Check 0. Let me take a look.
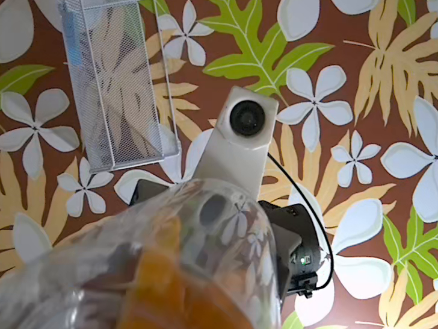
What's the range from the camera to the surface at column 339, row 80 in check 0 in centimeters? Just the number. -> 78.1
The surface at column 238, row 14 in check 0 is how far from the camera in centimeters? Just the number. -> 74.4
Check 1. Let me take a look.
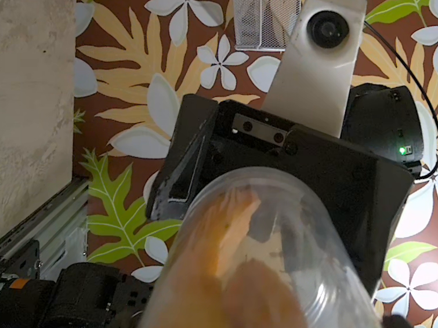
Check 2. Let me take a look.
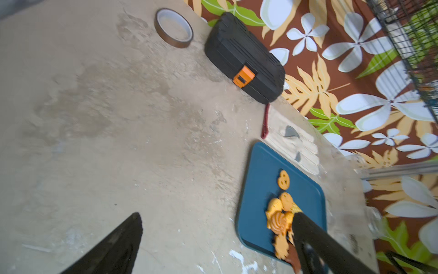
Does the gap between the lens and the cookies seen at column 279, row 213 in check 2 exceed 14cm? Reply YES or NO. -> YES
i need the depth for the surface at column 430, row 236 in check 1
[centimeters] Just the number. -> 78.7
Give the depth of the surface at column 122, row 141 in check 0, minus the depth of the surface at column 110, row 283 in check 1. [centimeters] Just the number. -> 18.9
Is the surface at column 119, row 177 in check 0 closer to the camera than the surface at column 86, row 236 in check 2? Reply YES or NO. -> NO
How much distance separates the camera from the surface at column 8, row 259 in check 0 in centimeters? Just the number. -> 68.7
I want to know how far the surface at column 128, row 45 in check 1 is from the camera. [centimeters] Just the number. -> 74.0
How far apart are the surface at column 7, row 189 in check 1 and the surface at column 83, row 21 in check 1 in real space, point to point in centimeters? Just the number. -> 34.0
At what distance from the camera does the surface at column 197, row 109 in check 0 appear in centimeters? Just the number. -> 73.4
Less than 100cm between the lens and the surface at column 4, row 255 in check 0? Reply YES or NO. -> YES
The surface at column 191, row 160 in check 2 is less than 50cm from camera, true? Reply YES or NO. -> YES
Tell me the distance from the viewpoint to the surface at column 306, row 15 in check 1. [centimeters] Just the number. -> 19.8
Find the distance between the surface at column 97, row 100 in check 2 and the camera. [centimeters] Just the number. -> 24.1
